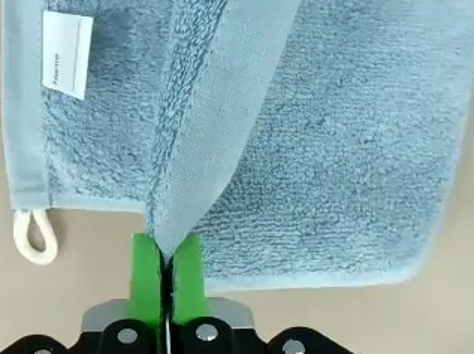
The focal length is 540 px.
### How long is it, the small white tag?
Approx. 3.1 centimeters

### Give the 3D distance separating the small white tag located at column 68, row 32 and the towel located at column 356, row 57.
Approx. 11.3 centimeters

